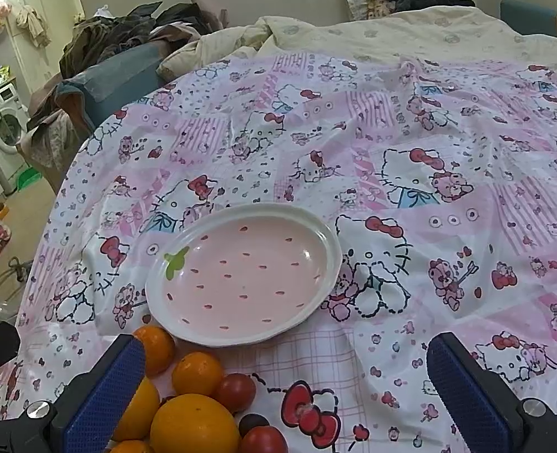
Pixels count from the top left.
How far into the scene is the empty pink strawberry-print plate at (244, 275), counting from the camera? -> Around 358 mm.
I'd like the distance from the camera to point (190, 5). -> It's 1204 mm away.
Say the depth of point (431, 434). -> 177 mm from the camera.
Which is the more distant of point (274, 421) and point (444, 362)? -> Point (274, 421) is further.
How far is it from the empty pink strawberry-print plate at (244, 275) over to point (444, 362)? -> approx 282 mm
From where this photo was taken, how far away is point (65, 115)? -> Around 767 mm.
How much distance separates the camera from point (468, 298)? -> 277 mm.
